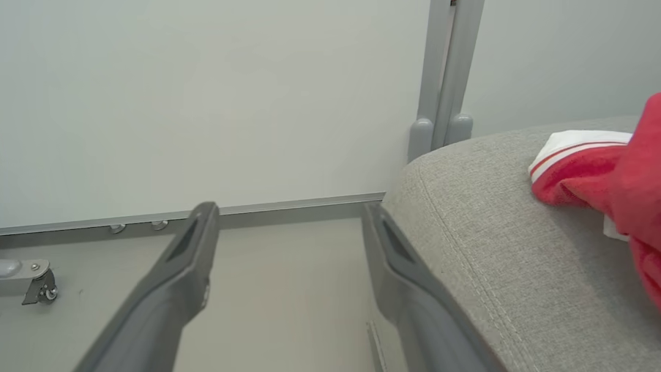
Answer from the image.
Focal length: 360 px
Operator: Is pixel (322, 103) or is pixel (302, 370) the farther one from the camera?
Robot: pixel (322, 103)
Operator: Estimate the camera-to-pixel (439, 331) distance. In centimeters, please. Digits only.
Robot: 7.1
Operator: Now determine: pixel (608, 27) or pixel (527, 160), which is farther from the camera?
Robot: pixel (608, 27)
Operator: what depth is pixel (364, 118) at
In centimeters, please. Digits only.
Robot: 65.6
